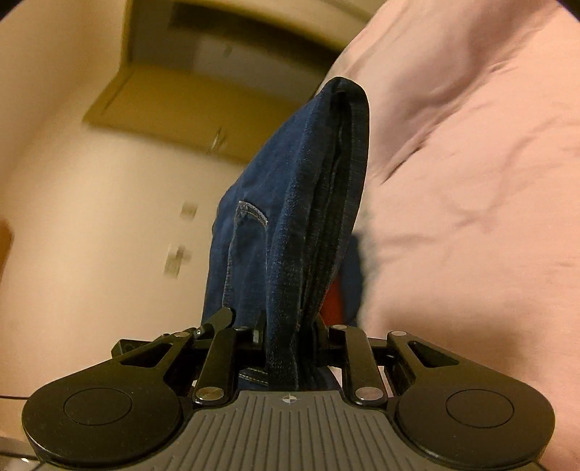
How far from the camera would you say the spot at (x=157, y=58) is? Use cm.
Looks like 163.1 cm.
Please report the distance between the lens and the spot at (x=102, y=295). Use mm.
Around 1353 mm.
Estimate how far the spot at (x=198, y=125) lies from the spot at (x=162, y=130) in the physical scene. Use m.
roughly 0.270 m
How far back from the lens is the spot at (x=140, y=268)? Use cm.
About 147.1 cm from the camera.
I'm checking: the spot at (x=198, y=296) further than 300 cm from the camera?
No
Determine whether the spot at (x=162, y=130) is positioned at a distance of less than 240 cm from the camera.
Yes
